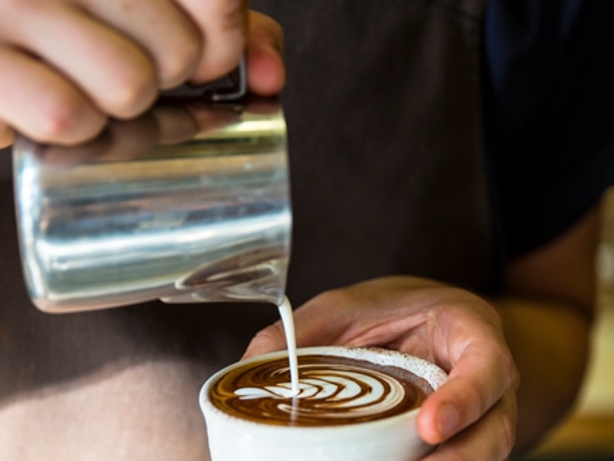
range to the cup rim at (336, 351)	64.0 cm
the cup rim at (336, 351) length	10.3 cm
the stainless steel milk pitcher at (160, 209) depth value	50.0 cm
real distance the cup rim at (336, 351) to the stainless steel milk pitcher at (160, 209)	16.2 cm
